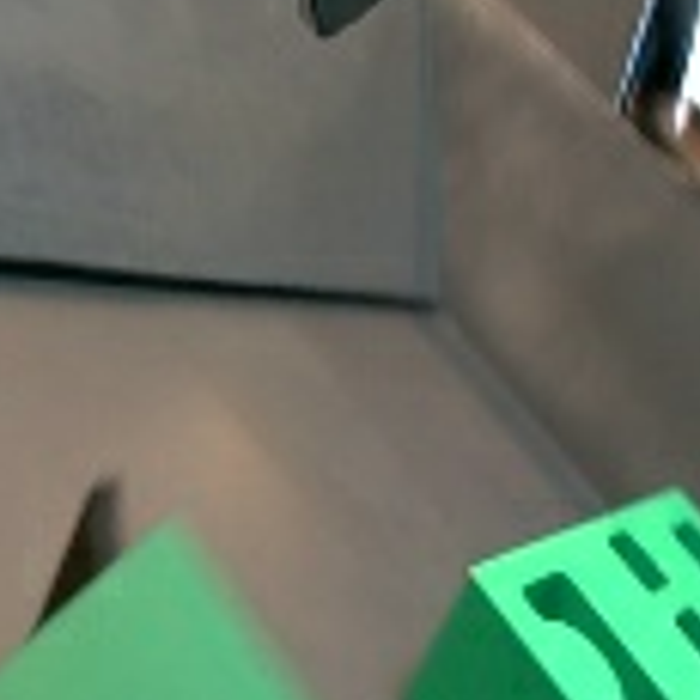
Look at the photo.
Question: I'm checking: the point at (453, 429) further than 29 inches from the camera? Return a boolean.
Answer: False

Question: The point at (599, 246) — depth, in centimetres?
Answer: Approximately 60.0 centimetres

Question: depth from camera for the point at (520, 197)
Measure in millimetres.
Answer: Approximately 633 millimetres

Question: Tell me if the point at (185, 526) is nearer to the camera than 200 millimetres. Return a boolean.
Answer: False

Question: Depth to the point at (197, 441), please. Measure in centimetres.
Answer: Approximately 39.1 centimetres

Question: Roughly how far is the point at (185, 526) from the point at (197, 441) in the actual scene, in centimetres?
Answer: Approximately 4.4 centimetres

